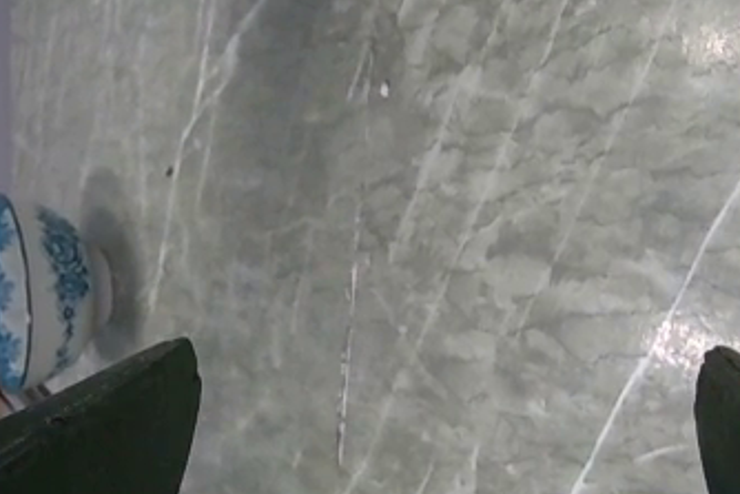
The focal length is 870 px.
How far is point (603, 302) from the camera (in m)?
0.236
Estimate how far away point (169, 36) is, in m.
0.448
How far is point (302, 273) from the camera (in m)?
0.358
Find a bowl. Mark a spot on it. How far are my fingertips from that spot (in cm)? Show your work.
Where the fingertips would meet: pixel (439, 365), depth ≈ 14.9 cm
Bowl: pixel (47, 293), depth ≈ 47.5 cm
Ahead = object depth − fingertip depth = 47.5 − 14.9 = 32.6 cm
Right of the fingertips ≈ -22.6 cm
Down from the fingertips ≈ 0.2 cm
Distance = √(ahead² + right² + down²) = √(32.6² + (-22.6)² + 0.2²) = 39.7 cm
